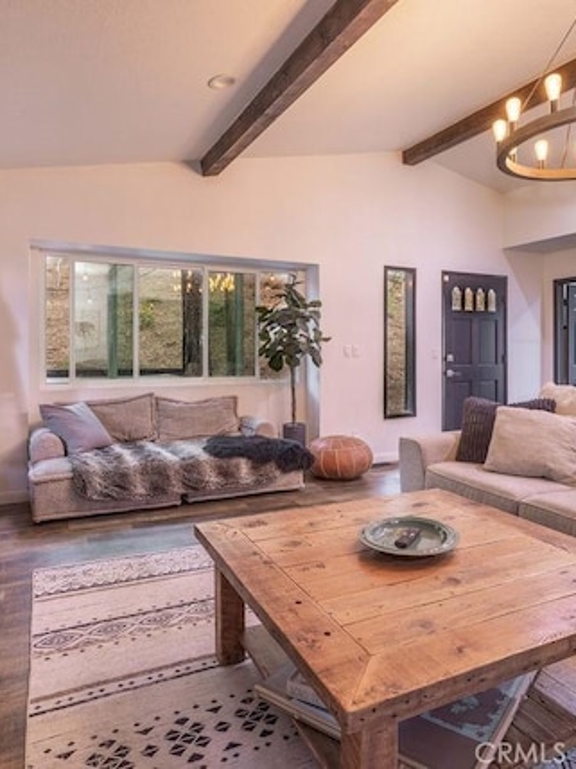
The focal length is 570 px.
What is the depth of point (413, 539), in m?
1.866
